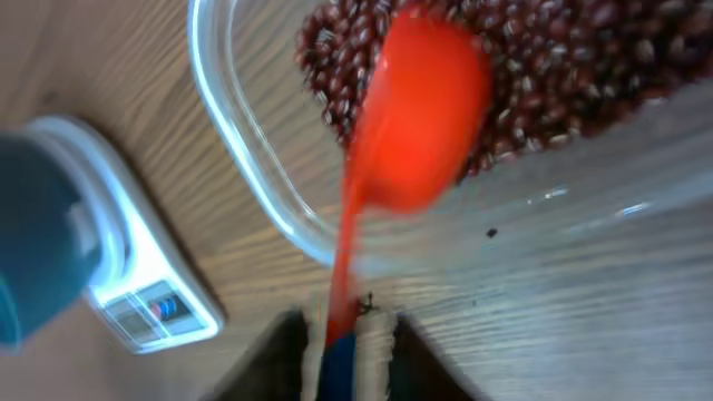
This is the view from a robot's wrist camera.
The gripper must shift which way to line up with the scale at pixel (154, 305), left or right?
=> left
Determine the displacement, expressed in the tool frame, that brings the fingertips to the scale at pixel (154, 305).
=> left 6.8 inches, down 5.6 inches and forward 6.7 inches
